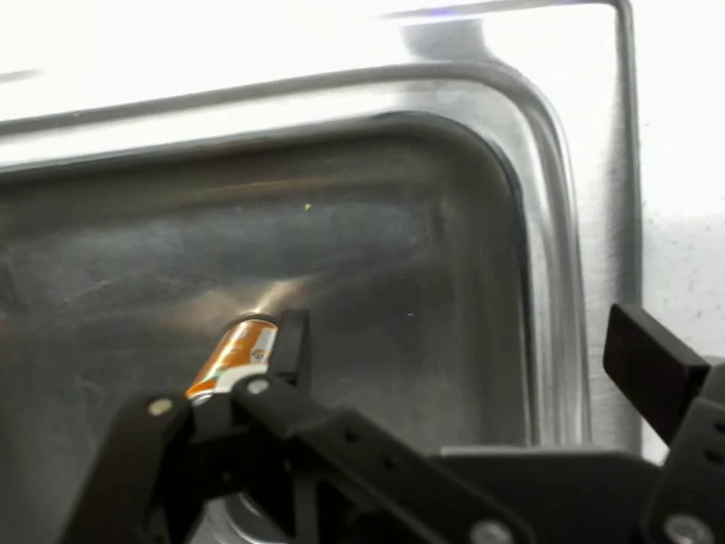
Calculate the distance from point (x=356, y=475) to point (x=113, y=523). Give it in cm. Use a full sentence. The distance separating point (x=356, y=475) and point (x=113, y=523) is roughly 3.6 cm.
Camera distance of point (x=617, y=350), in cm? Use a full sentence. The depth of point (x=617, y=350) is 15.6 cm.
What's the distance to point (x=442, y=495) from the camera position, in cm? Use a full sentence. Along the camera's viewing axis, point (x=442, y=495) is 7.7 cm out.
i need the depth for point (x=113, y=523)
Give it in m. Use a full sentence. The range from the camera to point (x=113, y=523) is 0.080 m.
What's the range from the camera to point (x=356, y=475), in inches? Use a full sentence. Point (x=356, y=475) sits 3.3 in from the camera.
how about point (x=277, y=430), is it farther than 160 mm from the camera No.
